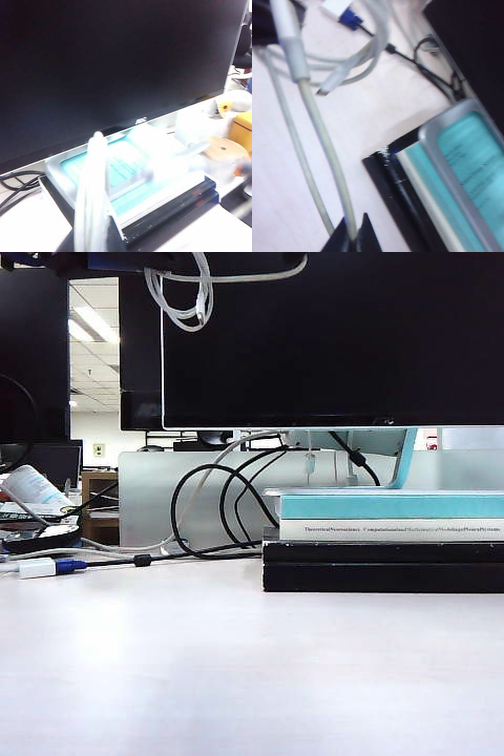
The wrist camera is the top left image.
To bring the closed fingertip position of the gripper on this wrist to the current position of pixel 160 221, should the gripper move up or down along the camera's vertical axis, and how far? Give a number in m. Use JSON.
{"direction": "down", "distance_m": 0.121}

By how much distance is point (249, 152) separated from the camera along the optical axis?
581 mm

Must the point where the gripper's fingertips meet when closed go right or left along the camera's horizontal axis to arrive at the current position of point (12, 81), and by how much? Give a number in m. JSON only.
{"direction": "left", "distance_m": 0.102}

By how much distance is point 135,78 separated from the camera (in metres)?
0.348

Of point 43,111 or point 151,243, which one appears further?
point 151,243

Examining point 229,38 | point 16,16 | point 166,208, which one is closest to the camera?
point 16,16

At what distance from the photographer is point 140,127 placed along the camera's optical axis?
55.5 centimetres

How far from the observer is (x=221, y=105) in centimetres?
56.7

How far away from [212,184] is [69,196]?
288mm

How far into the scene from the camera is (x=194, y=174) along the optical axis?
0.463 metres

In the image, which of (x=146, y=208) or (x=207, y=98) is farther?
(x=207, y=98)

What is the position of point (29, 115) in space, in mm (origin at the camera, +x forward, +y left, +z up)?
(265, 108, 11)

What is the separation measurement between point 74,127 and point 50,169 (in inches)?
5.00

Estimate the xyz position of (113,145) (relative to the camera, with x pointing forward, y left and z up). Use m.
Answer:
(0.483, 0.026, -0.039)

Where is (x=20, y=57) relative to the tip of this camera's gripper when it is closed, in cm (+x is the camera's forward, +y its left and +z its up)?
(13.7, 9.1, 10.5)

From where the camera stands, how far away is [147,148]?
481 mm

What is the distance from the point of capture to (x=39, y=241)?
0.397m

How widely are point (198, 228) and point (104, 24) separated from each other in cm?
38.1

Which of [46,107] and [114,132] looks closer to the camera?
[46,107]

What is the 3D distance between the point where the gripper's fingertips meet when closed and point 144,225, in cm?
31.7

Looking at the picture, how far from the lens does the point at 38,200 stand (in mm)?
475

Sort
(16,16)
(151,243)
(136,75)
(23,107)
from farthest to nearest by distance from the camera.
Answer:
(151,243) > (136,75) > (23,107) > (16,16)

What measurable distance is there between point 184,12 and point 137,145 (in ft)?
0.835

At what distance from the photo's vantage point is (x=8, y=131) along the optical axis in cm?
25.7

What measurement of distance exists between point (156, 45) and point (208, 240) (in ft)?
1.115

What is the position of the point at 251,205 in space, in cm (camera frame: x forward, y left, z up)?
(49.5, -25.6, -16.2)

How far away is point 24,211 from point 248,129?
508mm
